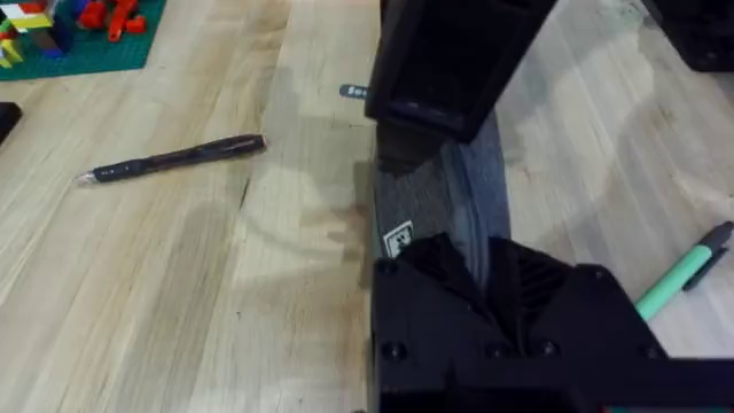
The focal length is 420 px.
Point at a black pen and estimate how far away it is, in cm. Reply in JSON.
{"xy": [172, 160], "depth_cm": 32.3}
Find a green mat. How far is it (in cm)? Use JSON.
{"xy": [79, 33], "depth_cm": 43.1}
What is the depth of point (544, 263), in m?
0.15
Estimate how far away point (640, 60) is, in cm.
38.8
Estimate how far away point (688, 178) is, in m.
0.30
